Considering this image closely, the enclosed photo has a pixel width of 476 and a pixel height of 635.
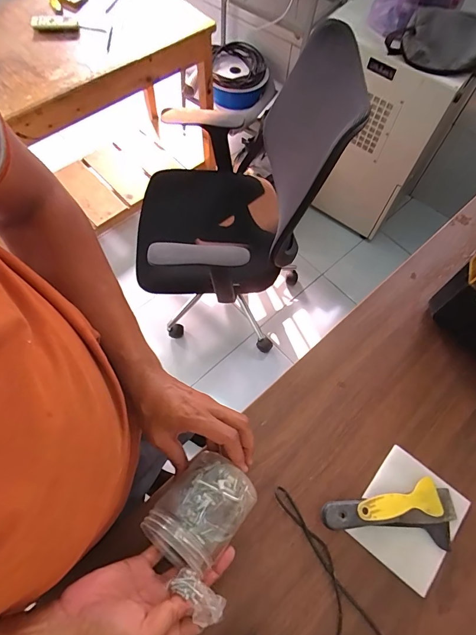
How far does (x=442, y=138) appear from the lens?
55.93 inches

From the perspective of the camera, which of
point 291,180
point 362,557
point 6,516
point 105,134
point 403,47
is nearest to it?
point 6,516

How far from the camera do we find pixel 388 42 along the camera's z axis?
3.388 feet

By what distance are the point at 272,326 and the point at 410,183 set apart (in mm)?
923

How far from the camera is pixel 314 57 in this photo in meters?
0.919

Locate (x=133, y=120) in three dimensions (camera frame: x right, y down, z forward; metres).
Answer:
(-0.454, -0.856, 1.637)

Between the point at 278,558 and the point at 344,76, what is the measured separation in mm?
973

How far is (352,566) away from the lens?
456 millimetres

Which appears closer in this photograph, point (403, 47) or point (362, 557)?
point (362, 557)

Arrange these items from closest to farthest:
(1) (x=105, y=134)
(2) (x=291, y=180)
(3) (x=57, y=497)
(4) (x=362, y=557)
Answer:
(3) (x=57, y=497) < (4) (x=362, y=557) < (2) (x=291, y=180) < (1) (x=105, y=134)

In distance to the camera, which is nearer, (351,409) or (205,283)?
(351,409)

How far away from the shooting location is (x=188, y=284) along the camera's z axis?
3.713ft

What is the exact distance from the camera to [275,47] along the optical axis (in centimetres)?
156.8

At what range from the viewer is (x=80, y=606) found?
339 mm

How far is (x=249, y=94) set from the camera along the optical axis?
1596mm

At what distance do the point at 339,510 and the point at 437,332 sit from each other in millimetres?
326

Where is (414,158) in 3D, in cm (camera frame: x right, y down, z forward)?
(62.0, -55.5, 127.4)

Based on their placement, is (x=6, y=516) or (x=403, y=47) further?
(x=403, y=47)

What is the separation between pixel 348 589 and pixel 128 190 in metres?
1.619

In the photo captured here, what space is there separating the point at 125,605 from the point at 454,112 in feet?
5.273

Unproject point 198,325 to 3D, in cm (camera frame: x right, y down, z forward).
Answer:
(-16.2, 3.6, 150.9)

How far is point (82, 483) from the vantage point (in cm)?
30.6

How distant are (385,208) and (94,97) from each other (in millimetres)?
1114
